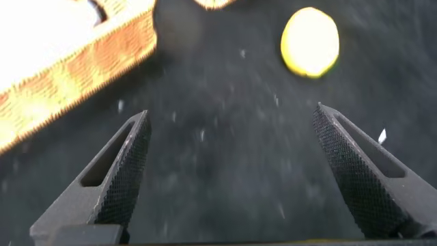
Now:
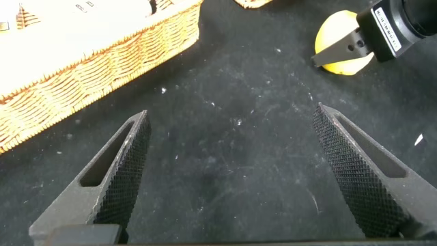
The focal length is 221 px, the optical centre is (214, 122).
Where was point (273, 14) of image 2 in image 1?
[235, 13]
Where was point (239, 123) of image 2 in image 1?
[202, 135]
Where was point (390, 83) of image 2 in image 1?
[354, 81]
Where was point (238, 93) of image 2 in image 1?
[201, 103]
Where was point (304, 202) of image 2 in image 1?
[272, 213]
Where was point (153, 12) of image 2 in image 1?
[103, 19]
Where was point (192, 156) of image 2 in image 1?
[152, 175]
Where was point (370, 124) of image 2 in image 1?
hidden
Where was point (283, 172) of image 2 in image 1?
[250, 183]
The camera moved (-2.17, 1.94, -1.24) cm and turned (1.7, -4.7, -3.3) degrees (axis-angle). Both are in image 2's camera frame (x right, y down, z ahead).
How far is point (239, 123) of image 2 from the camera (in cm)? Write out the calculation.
Same point in image 1: (202, 135)
Lens distortion: small
Corrected for the turn = (202, 135) rotated by (-1.7, 4.7, 3.3) degrees = (219, 141)
Disparity in x = 219 - 239 = -20 px
Pixels from centre = 219 - 214 = 5 px
Depth = (focal length * move right - pixels from centre * move ahead) / disparity = (221 * (-2.17) - 5 * (-1.24)) / (-20) = (-479.57 - (-6.2)) / (-20) = -473.37 / (-20) = 23.7 cm
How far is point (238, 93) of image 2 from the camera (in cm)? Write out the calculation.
Same point in image 1: (201, 103)
Lens distortion: small
Corrected for the turn = (201, 103) rotated by (-1.7, 4.7, 3.3) degrees = (220, 109)
Disparity in x = 220 - 238 = -18 px
Pixels from centre = 220 - 214 = 6 px
Depth = (focal length * move right - pixels from centre * move ahead) / disparity = (221 * (-2.17) - 6 * (-1.24)) / (-18) = (-479.57 - (-7.44)) / (-18) = -472.13 / (-18) = 26.2 cm
